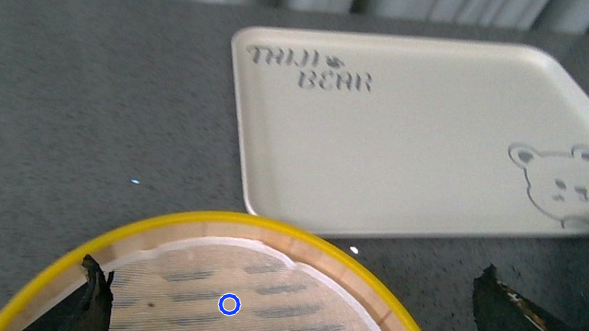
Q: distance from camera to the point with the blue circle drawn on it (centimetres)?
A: The point with the blue circle drawn on it sits 25.4 cm from the camera.
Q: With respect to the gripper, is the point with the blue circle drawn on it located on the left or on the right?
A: In the photo, the point with the blue circle drawn on it is found to the left of the gripper.
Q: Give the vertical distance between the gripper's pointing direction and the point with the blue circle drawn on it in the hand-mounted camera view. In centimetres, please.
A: In the eye-in-hand camera, the up/down gap between the gripper's aim and the point with the blue circle drawn on it is 11.0 cm down.
